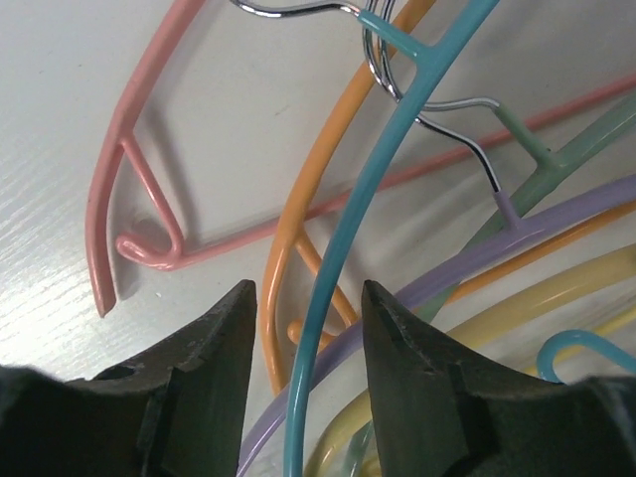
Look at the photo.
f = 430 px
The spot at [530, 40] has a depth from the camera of 14.9 centimetres.
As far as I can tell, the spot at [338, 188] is 17.1 centimetres from the camera.
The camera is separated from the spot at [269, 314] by 17.8 centimetres.
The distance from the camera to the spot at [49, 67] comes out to 16.6 centimetres.
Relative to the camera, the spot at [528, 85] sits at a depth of 15.3 centimetres.
